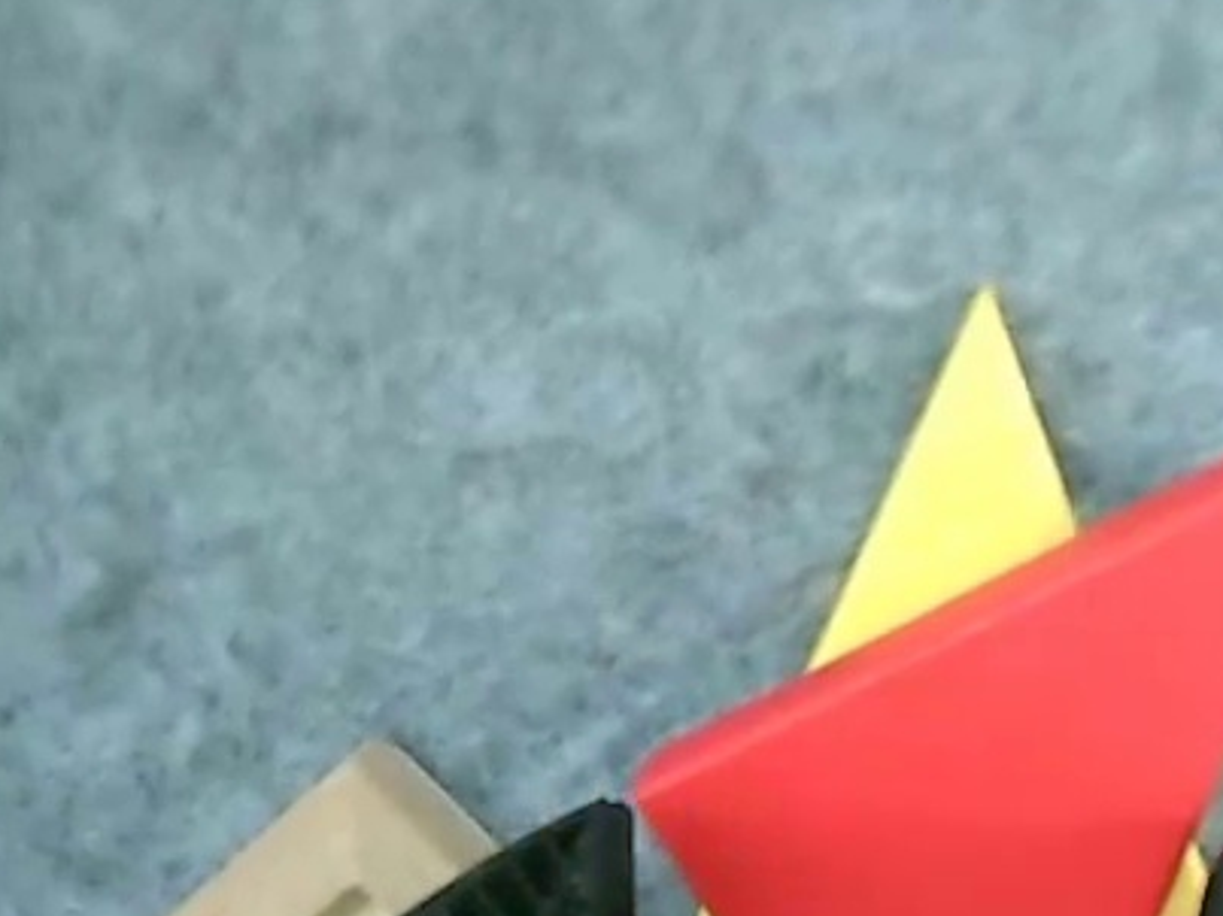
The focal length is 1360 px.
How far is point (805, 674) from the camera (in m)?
0.129
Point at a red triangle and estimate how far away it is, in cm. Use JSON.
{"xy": [933, 835], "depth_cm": 12.3}
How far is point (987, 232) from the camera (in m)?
0.121
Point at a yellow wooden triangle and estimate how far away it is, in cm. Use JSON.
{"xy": [972, 508], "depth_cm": 12.3}
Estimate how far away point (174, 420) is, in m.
0.137
